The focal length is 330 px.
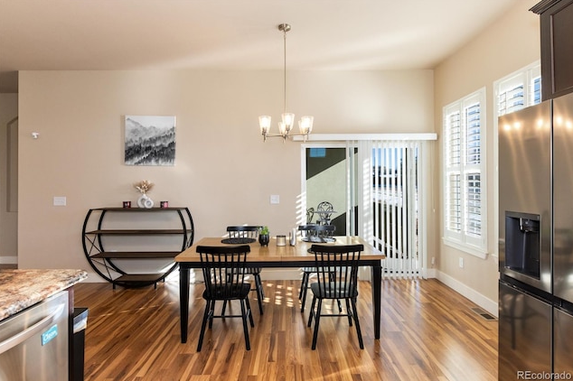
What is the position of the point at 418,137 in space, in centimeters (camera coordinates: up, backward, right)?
(76, -475, 188)

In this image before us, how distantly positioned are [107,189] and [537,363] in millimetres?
5102

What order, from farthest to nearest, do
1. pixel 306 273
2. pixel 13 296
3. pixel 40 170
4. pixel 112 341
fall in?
1. pixel 40 170
2. pixel 306 273
3. pixel 112 341
4. pixel 13 296

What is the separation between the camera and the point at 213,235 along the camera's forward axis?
488 centimetres

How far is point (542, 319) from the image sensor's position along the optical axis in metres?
1.66

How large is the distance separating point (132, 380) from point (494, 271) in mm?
3530

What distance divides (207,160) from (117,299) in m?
2.15

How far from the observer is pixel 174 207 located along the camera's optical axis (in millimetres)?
4856

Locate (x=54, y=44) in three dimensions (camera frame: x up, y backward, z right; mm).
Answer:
(1750, -3977, -2779)

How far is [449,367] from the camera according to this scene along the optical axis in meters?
2.48

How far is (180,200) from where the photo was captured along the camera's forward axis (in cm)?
486

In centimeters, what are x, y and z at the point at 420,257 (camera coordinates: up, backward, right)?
(-98, -483, 196)

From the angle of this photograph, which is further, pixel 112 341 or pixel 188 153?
pixel 188 153

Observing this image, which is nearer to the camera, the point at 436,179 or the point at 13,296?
the point at 13,296

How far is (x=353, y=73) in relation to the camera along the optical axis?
4922 millimetres

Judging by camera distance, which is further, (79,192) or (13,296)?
(79,192)

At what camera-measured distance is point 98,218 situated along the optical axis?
485 centimetres

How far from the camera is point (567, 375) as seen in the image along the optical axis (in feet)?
4.95

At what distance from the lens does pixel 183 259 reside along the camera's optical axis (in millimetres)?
2842

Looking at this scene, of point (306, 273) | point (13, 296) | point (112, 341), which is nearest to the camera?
point (13, 296)

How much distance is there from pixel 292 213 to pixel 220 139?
59.7 inches

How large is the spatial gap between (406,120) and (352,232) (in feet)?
6.06

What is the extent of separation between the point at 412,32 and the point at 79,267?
542cm
